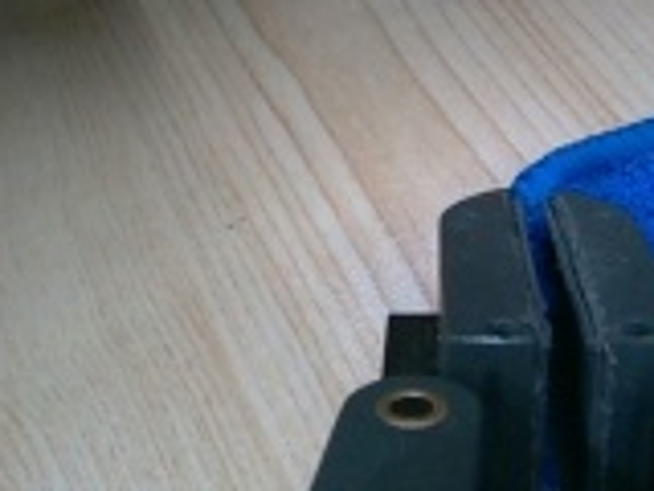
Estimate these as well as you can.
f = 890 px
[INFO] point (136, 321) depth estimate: 138 mm
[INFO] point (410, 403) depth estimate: 71 mm
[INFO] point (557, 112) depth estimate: 138 mm
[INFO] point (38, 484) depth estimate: 130 mm
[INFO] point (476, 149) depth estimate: 138 mm
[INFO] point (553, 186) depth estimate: 119 mm
